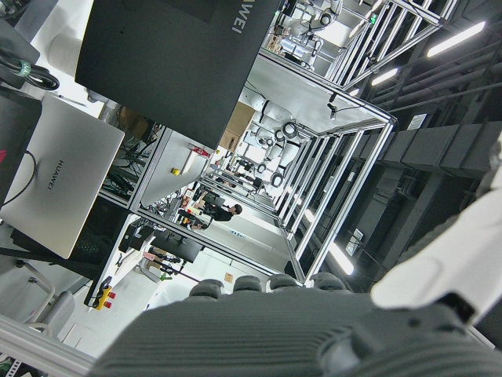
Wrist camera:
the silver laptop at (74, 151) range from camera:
81.2 cm
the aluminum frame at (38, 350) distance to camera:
48.6 cm
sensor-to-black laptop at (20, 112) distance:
69.9 cm
